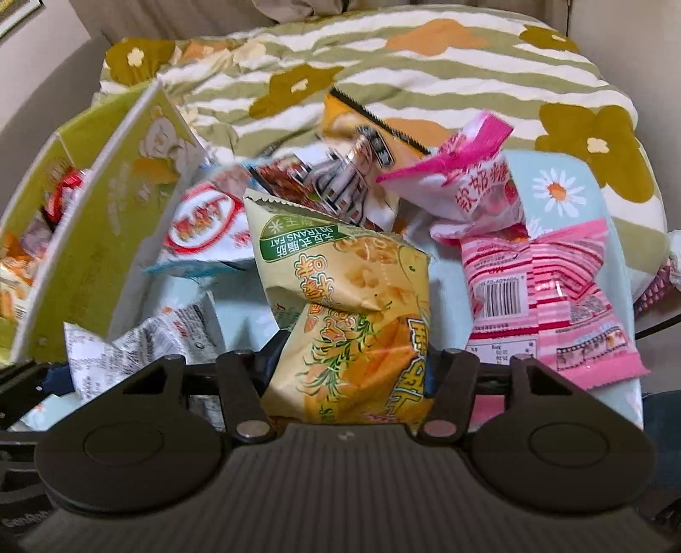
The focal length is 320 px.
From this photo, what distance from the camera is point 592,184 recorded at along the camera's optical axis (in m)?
0.217

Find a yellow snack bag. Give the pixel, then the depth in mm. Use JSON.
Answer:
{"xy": [341, 281], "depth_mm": 107}

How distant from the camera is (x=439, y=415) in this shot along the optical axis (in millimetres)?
62

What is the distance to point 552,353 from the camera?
0.135 m

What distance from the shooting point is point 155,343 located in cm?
14.4

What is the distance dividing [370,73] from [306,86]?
0.165 metres

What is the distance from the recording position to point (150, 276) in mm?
277

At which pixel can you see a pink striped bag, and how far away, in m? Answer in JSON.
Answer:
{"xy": [541, 298], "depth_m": 0.139}

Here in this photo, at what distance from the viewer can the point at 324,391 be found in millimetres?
92

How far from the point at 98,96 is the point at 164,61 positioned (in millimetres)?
453

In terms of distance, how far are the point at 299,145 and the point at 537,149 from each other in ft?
1.502

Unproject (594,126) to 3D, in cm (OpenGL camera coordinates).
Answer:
(50.1, 27.6, -44.3)

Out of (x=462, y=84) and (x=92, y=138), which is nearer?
(x=92, y=138)

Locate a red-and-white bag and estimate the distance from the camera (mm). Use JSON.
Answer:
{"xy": [204, 226], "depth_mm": 192}

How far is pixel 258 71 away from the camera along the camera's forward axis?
0.807 metres

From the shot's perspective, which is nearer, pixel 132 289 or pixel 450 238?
pixel 450 238

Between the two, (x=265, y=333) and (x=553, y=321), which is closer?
(x=553, y=321)

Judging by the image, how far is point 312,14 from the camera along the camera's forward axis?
93.9 centimetres

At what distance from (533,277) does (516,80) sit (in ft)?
2.181

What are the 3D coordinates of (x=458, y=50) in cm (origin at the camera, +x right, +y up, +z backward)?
(28.8, 54.7, -63.7)
